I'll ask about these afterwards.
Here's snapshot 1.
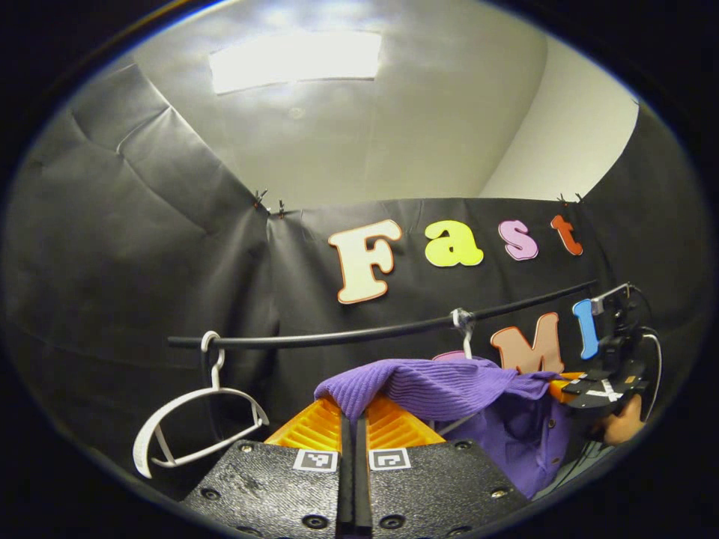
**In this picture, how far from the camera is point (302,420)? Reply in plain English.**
From the lens, point (302,420) is about 0.09 m away.

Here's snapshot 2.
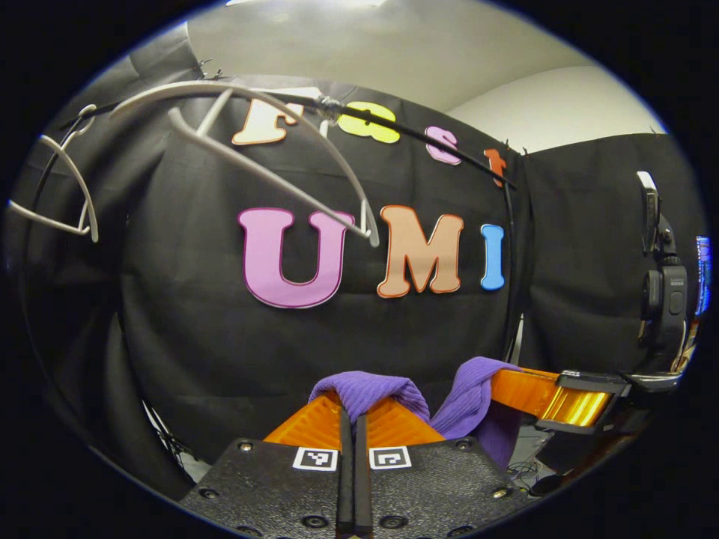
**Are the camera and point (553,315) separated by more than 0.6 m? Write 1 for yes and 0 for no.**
1

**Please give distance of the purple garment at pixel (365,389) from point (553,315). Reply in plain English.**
The distance of the purple garment at pixel (365,389) from point (553,315) is about 1.12 m.

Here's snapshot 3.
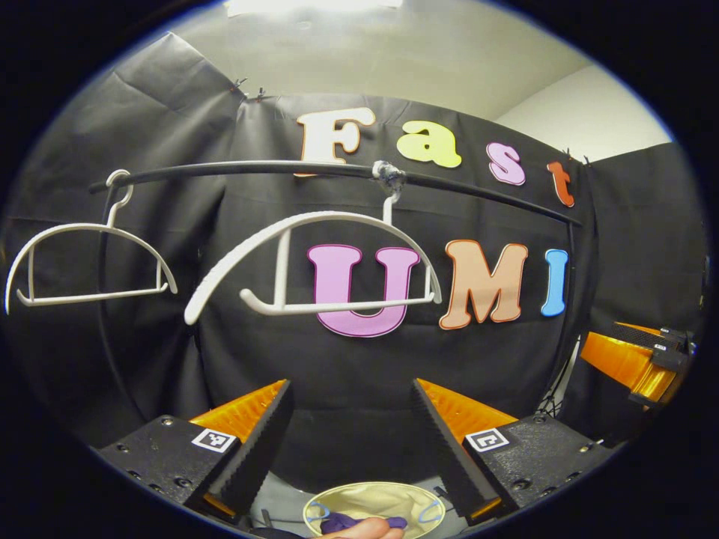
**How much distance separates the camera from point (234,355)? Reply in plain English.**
In camera coordinates, point (234,355) has a depth of 0.56 m.

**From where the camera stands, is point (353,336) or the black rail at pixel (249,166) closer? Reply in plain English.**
Of point (353,336) and the black rail at pixel (249,166), the shallower in depth is the black rail at pixel (249,166).

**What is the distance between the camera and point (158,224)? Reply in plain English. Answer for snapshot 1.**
The picture puts point (158,224) at a depth of 0.35 m.

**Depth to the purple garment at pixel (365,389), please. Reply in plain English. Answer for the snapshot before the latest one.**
The purple garment at pixel (365,389) has a depth from the camera of 0.11 m.

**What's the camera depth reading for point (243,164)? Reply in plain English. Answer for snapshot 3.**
The distance between the lens and point (243,164) is 0.21 m.

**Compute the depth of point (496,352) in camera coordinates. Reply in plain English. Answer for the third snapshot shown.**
Looking through the camera, point (496,352) is about 0.64 m away.

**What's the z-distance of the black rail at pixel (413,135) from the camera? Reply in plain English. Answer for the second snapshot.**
The picture puts the black rail at pixel (413,135) at a depth of 0.30 m.

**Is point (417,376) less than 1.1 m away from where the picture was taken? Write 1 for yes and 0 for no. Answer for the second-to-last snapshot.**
1

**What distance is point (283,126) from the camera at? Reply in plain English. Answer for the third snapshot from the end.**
The range from the camera to point (283,126) is 1.43 m.

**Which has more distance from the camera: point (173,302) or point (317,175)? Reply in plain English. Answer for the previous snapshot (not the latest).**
Of point (317,175) and point (173,302), the one with the larger depth is point (317,175).

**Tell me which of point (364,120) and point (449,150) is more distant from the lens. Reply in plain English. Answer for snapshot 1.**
Of point (364,120) and point (449,150), the one sitting further away is point (449,150).

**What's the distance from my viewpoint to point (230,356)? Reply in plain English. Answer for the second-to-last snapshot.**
Relative to the camera, point (230,356) sits at a depth of 0.49 m.

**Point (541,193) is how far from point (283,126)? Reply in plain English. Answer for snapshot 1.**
Going straight from point (283,126) to point (541,193) covers 2.04 m.

